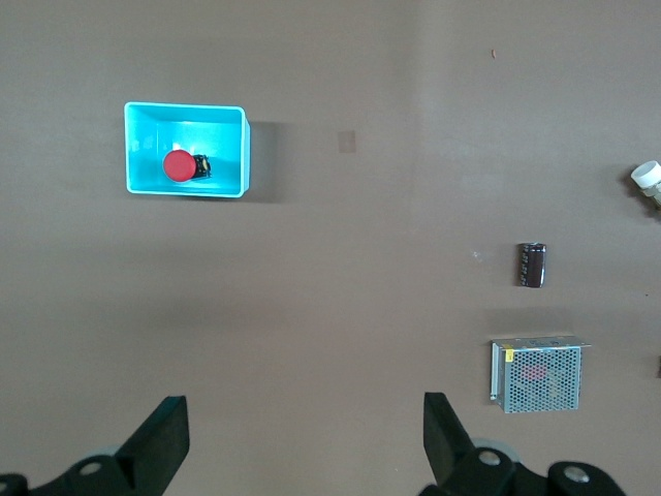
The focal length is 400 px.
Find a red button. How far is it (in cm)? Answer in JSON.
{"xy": [180, 165], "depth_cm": 48.1}
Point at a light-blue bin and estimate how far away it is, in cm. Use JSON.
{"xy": [214, 131], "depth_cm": 55.1}
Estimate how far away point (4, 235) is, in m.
0.57
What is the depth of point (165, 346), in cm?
59.7
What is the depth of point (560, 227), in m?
0.58
